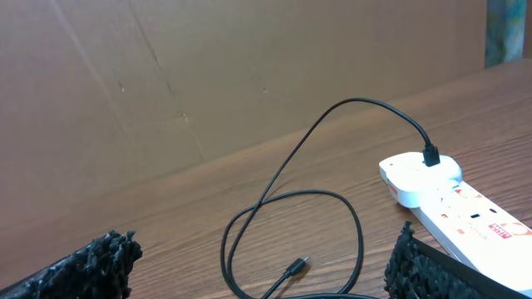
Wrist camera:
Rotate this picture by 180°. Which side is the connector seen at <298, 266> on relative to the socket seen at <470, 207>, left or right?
right
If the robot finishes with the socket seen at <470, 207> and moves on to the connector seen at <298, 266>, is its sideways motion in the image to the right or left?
left
